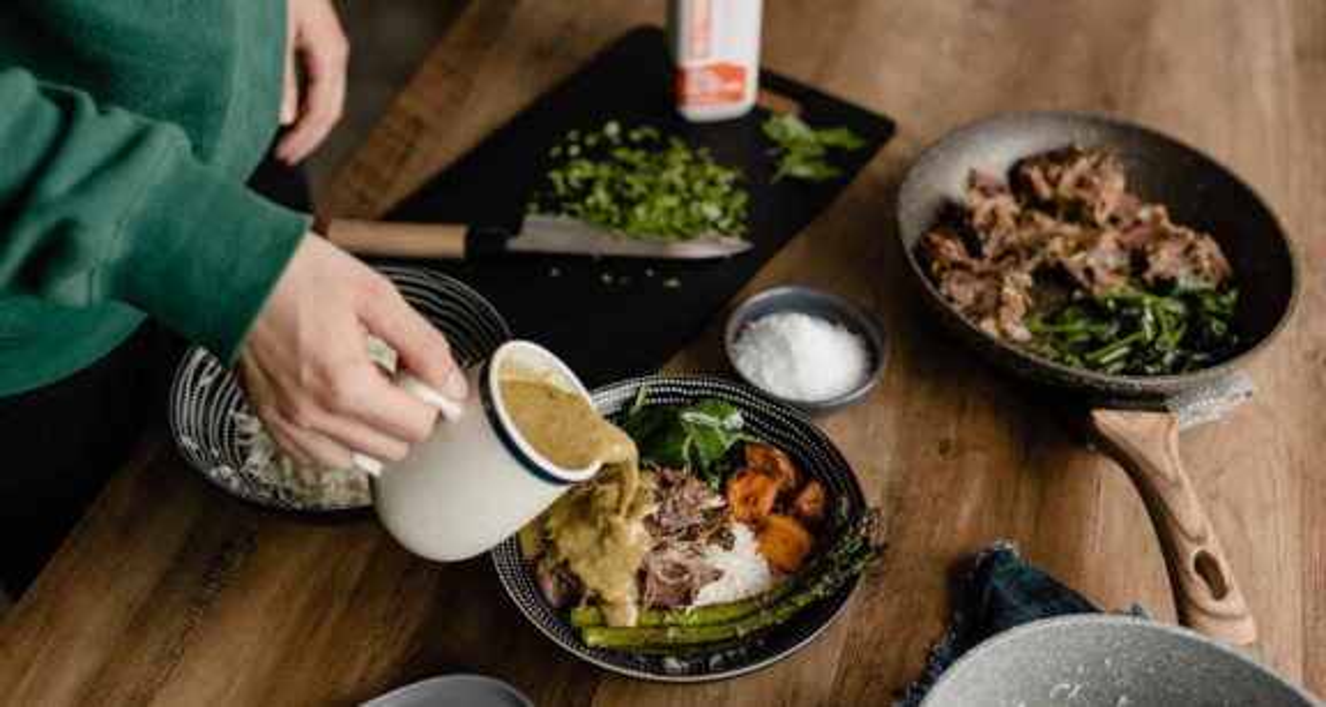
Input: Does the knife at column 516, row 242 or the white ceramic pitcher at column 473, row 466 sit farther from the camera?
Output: The knife.
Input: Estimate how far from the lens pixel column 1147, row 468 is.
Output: 104.9 centimetres.
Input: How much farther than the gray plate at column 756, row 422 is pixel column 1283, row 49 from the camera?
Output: 37.1 centimetres.
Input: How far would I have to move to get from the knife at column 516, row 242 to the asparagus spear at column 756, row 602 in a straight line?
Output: 36.3 centimetres.
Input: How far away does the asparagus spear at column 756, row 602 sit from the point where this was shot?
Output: 99.7 centimetres.
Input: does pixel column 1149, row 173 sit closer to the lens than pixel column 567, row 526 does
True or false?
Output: False.
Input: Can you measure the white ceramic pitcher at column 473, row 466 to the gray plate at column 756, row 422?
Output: 23.4 centimetres.
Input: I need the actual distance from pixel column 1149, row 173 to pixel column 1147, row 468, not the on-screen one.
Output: 30.7 centimetres.
